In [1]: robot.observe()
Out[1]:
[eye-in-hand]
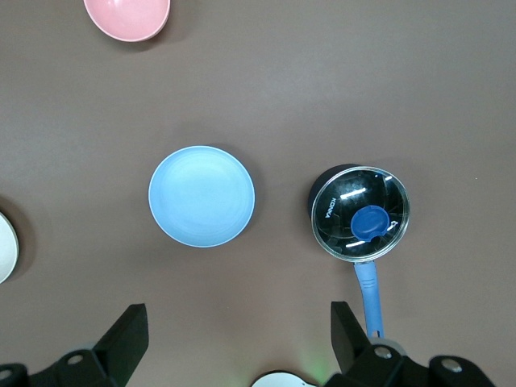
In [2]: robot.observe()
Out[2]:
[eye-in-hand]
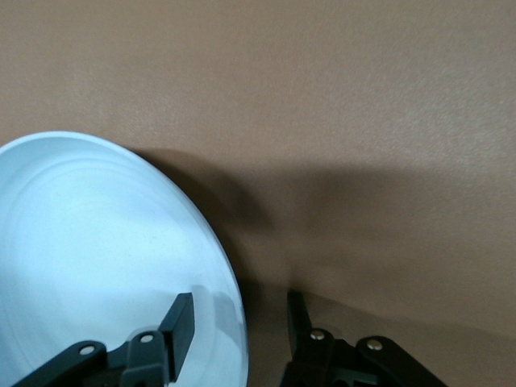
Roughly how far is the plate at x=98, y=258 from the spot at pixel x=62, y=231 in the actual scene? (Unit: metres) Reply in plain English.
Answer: The vector from the plate at x=98, y=258 to the spot at pixel x=62, y=231 has a length of 0.031 m.
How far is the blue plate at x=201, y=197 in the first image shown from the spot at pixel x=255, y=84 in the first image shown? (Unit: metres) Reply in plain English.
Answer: Measured in 3D, the distance from the blue plate at x=201, y=197 in the first image shown to the spot at pixel x=255, y=84 in the first image shown is 0.238 m.
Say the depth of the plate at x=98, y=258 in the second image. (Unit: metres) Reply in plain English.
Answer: From the lens, the plate at x=98, y=258 in the second image is about 0.190 m away.
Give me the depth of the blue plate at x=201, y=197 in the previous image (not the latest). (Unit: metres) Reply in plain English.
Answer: The camera is separated from the blue plate at x=201, y=197 in the previous image (not the latest) by 0.616 m.
